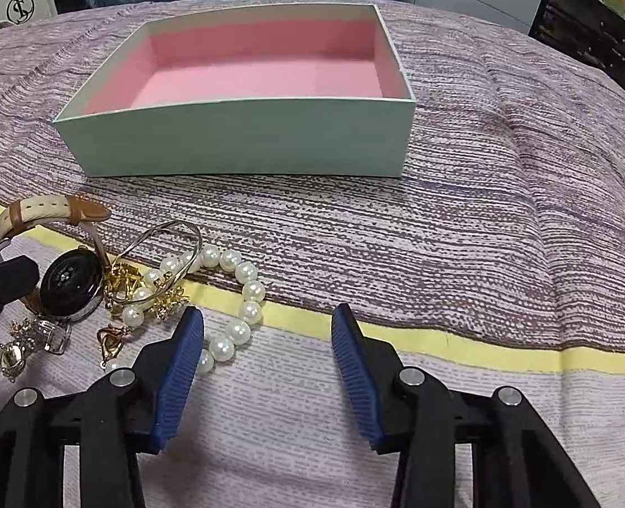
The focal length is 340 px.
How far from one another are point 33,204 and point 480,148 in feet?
0.78

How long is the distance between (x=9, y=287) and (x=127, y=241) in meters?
0.07

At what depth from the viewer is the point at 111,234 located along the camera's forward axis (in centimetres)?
15.9

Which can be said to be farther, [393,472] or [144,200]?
[144,200]

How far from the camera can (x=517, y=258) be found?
0.15 m

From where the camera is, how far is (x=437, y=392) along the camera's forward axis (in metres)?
0.08

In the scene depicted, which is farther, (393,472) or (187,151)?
(187,151)

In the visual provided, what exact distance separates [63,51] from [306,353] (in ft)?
1.43

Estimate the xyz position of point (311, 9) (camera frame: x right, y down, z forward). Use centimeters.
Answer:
(0.5, -18.7, 21.6)

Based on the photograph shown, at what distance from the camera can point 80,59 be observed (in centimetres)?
26.2

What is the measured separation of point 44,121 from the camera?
20.9 cm

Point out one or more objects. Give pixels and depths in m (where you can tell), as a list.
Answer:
- watch [72, 287]: 0.131 m
- pearl bracelet [240, 301]
- bangle [159, 240]

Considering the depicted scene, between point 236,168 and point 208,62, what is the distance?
147 millimetres

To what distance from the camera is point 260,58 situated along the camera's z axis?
0.25 meters

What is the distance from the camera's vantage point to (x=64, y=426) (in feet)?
0.19

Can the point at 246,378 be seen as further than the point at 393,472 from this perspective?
Yes

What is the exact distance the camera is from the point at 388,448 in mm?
69

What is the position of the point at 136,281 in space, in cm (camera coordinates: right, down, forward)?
(-7.5, 1.3, 13.3)
